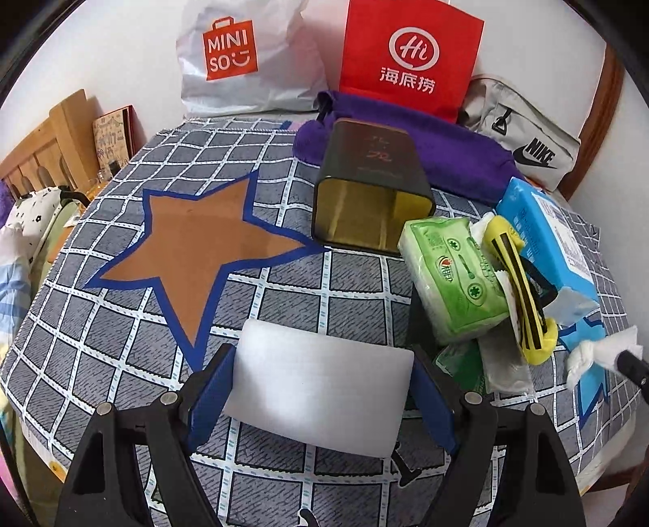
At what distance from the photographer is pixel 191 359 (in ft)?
0.427

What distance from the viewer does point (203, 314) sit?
0.479ft

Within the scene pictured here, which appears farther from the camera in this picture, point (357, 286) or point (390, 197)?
point (357, 286)

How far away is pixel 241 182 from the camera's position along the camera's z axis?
0.734 ft

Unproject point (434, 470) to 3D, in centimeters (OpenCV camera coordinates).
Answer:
(6.8, 11.2, 10.5)

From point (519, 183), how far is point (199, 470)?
14.98 inches

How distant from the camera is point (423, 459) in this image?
10.9 centimetres

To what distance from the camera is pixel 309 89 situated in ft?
1.026

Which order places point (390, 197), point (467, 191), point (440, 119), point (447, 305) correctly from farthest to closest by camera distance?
point (440, 119) > point (467, 191) > point (390, 197) > point (447, 305)

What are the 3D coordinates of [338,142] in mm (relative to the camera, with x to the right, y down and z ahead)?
(14, -107, 170)

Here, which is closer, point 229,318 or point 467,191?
point 229,318

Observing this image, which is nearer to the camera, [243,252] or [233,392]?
[233,392]

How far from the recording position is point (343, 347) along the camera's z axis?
0.335ft

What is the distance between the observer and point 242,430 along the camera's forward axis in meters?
0.113

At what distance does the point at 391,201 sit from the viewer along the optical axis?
0.148 metres

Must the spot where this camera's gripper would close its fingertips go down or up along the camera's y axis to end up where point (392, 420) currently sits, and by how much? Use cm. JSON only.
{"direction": "down", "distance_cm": 2.4}

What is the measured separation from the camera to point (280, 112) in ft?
1.110

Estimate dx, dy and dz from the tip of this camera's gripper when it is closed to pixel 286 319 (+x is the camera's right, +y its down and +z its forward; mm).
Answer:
(-20, -12, 20)

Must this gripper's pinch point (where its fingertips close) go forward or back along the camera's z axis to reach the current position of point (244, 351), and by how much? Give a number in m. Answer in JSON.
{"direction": "back", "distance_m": 0.026}

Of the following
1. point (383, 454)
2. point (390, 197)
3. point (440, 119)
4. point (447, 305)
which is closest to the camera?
point (383, 454)

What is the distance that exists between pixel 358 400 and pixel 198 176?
10.08 inches

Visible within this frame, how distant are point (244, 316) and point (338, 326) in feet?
0.190

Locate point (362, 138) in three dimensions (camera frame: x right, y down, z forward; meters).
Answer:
(0.034, -0.115, 0.176)

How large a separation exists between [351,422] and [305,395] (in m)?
0.023

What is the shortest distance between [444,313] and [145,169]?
1.111 feet

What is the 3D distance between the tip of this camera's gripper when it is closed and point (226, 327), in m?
0.059

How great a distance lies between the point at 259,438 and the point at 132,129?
79.3 centimetres
